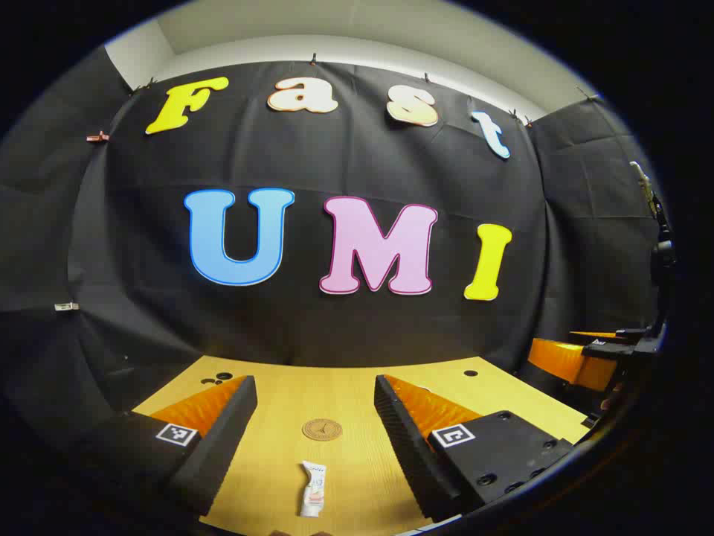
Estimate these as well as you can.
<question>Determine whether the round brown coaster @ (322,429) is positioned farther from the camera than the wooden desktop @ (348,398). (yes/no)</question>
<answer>no</answer>
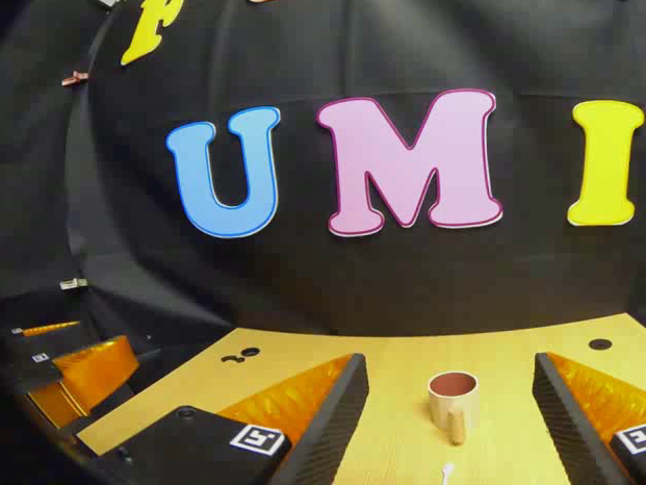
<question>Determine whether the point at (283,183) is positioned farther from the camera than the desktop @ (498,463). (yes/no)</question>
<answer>yes</answer>
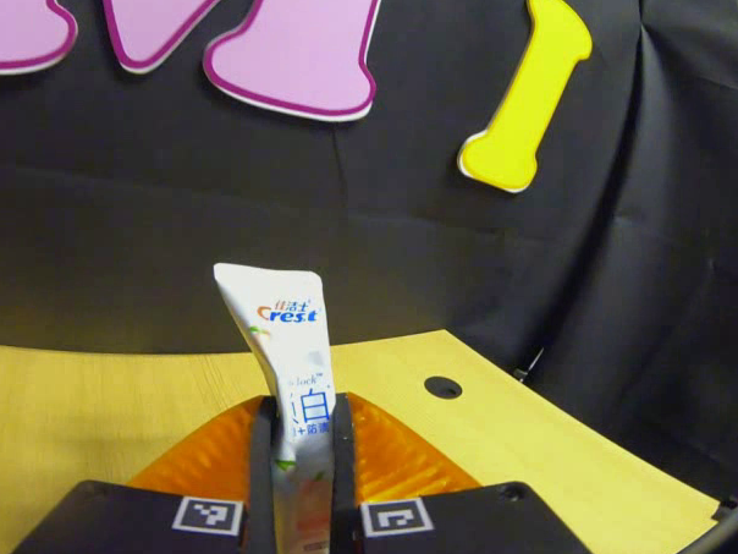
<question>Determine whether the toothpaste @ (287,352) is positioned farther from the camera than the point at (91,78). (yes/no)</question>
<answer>no</answer>
